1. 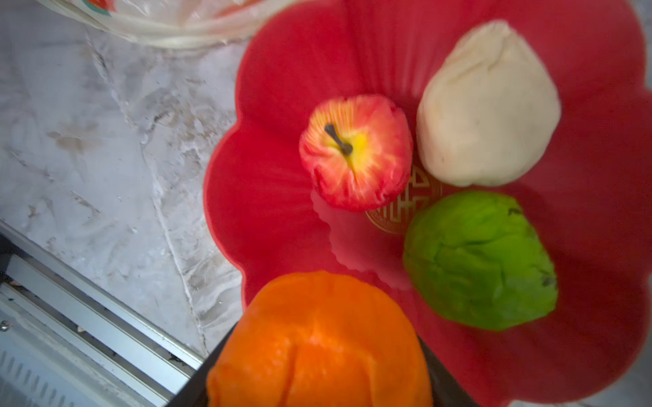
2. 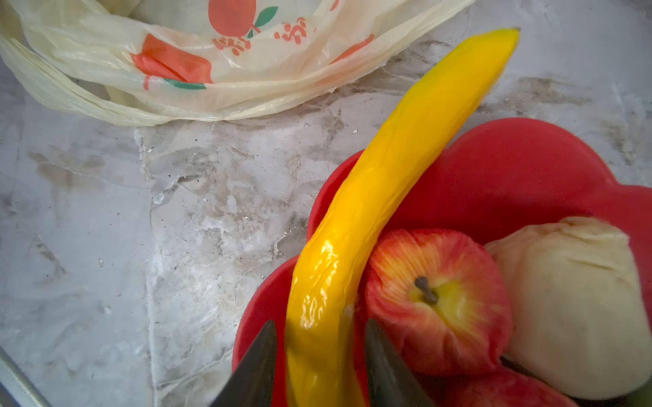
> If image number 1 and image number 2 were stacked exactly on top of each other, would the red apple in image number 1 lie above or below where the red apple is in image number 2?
above
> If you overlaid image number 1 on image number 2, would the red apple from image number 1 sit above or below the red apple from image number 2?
above
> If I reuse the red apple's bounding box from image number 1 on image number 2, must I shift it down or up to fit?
down
